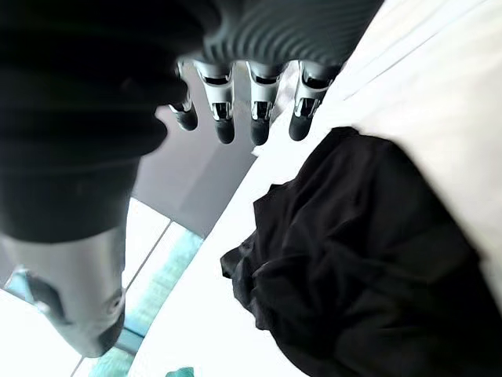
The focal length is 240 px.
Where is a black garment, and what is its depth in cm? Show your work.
Position in the image: (356, 269)
Opposite edges: (282, 351), (455, 224)
Size in the image = sqrt((455 - 282)^2 + (351 - 224)^2) = 215 px
Actual size: about 16.1 cm
Distance = focal length * actual size / size in the image = 240 * 16.1 / 215 = 18.0 cm
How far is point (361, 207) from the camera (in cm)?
21.2
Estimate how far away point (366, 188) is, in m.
0.223
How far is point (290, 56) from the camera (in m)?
0.077
